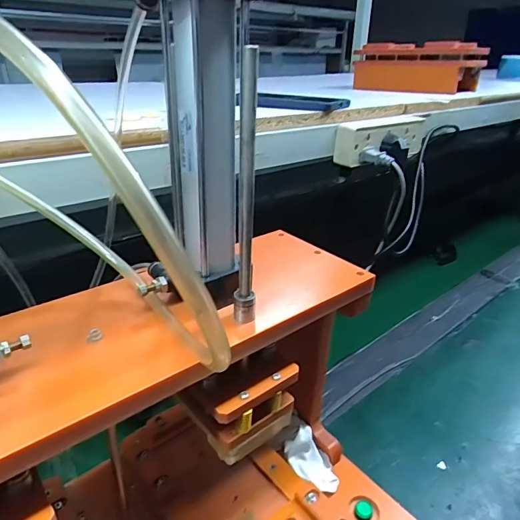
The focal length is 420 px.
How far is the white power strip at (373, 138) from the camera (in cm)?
58.1
